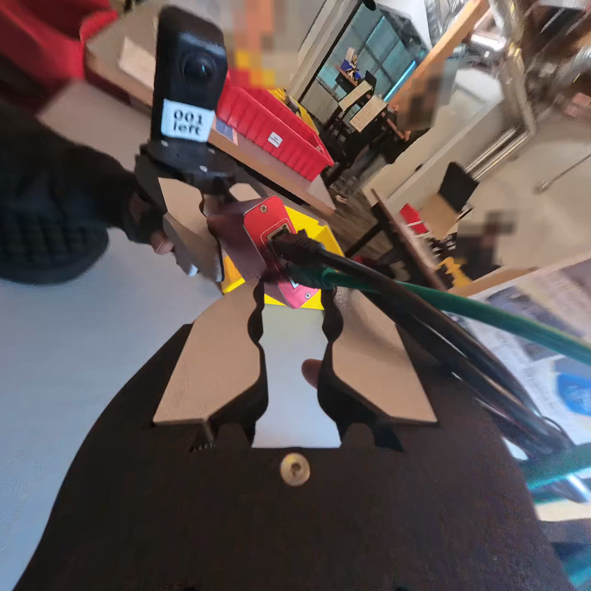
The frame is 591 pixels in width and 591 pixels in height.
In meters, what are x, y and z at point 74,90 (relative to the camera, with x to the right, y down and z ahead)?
(-0.432, -0.400, 0.485)

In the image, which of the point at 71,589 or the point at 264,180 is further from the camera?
the point at 264,180

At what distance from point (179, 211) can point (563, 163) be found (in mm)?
5625

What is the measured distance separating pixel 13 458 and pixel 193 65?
32.5 cm

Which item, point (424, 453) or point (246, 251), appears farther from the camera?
point (246, 251)

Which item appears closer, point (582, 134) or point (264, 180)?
point (264, 180)

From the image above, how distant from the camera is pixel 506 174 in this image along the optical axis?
4.13 meters

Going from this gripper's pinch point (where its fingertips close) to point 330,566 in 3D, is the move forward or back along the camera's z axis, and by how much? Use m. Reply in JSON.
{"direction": "back", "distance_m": 0.106}

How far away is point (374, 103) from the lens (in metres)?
2.42

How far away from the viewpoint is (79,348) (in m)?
0.26

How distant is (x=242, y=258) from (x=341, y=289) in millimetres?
63

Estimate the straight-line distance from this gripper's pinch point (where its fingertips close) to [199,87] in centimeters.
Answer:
16.8

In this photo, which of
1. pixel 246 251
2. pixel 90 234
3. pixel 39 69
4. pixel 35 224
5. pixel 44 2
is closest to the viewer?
pixel 246 251

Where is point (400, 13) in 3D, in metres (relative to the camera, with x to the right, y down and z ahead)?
(1.814, -4.874, 4.279)

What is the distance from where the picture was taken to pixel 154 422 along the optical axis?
62 millimetres

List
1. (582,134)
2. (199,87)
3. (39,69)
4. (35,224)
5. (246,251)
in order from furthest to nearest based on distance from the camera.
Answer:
(582,134), (39,69), (35,224), (199,87), (246,251)

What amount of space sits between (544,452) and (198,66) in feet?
0.88

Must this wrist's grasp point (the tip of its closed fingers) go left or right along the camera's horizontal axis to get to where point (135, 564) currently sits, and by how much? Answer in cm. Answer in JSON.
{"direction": "left", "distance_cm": 2.4}

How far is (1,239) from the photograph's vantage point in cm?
25.7

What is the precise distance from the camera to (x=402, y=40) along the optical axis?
4875 mm

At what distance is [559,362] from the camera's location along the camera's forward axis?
0.37m

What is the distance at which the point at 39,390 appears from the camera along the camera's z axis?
22.5 cm

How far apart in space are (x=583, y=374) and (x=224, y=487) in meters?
0.53

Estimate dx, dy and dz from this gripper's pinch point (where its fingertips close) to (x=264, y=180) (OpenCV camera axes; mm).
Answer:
(-102, -378, 686)

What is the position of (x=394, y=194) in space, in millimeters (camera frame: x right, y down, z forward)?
(1995, -2026, 4983)

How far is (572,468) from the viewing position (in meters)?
0.07

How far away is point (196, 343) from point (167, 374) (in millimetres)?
14
